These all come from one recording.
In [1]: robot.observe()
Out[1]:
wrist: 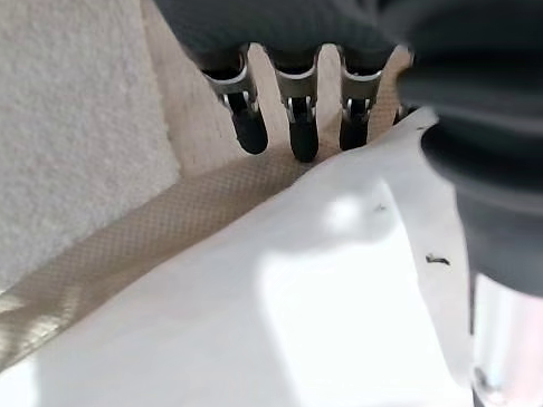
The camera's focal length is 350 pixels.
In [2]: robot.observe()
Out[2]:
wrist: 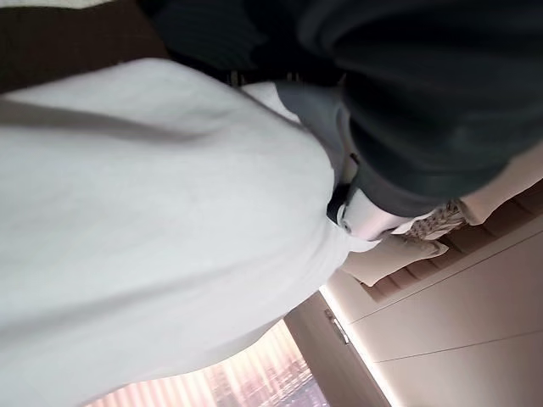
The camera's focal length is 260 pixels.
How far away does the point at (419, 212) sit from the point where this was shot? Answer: around 150 millimeters
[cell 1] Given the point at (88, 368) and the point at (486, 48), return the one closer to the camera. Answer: the point at (486, 48)
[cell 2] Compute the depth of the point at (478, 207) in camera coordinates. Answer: around 947 millimeters
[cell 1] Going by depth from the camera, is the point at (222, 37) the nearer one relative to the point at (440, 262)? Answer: yes
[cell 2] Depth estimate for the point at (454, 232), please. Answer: around 1053 millimeters
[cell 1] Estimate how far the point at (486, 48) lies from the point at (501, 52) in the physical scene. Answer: around 4 millimeters
